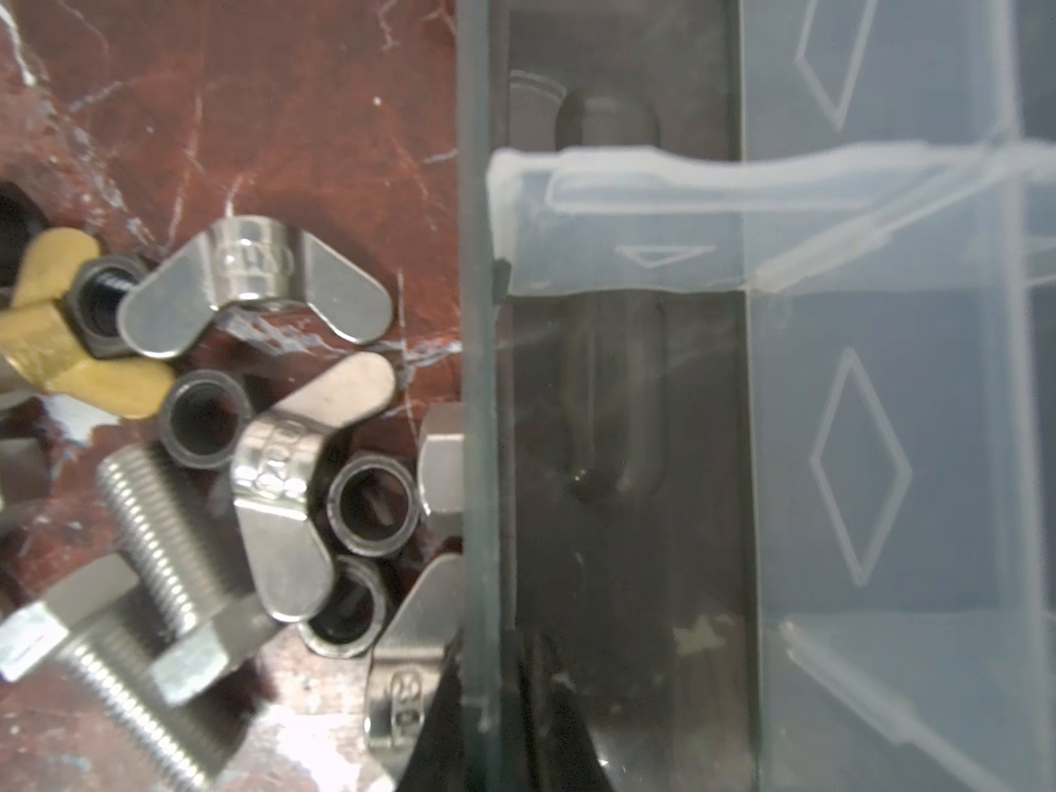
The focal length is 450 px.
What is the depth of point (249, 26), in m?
0.11
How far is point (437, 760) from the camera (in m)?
0.06
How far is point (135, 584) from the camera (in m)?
0.10
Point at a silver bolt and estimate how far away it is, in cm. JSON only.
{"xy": [190, 567], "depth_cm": 9.4}
